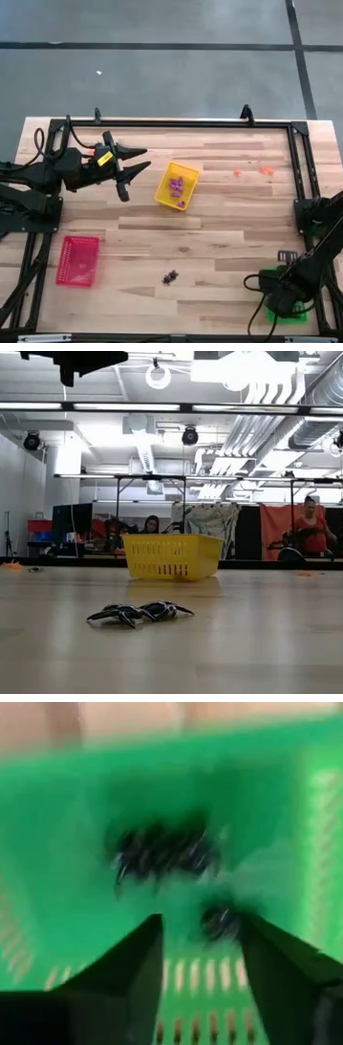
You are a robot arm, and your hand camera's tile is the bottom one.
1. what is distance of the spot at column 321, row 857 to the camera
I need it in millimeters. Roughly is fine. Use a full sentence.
The range from the camera to the spot at column 321, row 857 is 117 millimetres.
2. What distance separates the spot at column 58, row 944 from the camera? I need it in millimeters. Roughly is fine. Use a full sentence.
The spot at column 58, row 944 has a depth from the camera of 152 millimetres.
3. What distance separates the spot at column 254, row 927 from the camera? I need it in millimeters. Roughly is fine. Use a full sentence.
In this image, the depth of the spot at column 254, row 927 is roughly 91 millimetres.
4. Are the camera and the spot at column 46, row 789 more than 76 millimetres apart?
yes
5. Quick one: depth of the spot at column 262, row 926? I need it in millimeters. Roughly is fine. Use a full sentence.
From the lens, the spot at column 262, row 926 is about 91 millimetres away.
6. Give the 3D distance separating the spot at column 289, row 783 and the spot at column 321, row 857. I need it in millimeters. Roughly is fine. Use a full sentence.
The actual distance between the spot at column 289, row 783 and the spot at column 321, row 857 is close to 32 millimetres.
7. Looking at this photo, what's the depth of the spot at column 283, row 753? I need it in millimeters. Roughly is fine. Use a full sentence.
The spot at column 283, row 753 lies at roughly 103 millimetres from the camera.
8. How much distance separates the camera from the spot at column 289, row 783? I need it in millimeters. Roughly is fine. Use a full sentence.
From where the picture was taken, the spot at column 289, row 783 is about 108 millimetres away.
